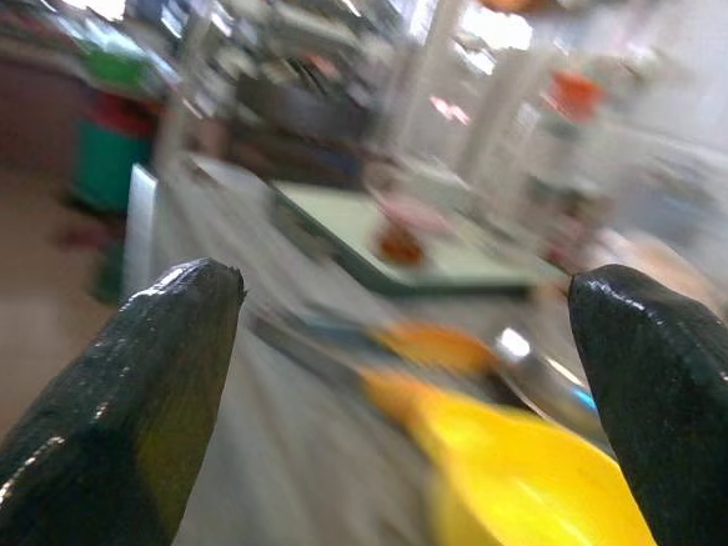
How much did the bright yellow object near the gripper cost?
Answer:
Can't tell from the photo
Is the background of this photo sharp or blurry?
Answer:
The background is very blurry, as if the camera was moving.
How far from the camera would you say the point at (540, 500) is? [m] Format: JSON
Answer:
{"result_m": 0.237}
Along the viewing direction, how far away is the spot at (540, 10)? [m] Format: JSON
Answer:
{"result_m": 0.965}
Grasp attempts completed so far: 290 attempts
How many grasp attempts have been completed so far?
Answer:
290 attempts
Judging from the image, how far is the spot at (146, 386) from the spot at (540, 10)? [m] Format: JSON
Answer:
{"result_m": 1.110}
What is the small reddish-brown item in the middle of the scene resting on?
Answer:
A pale, flat board-like surface
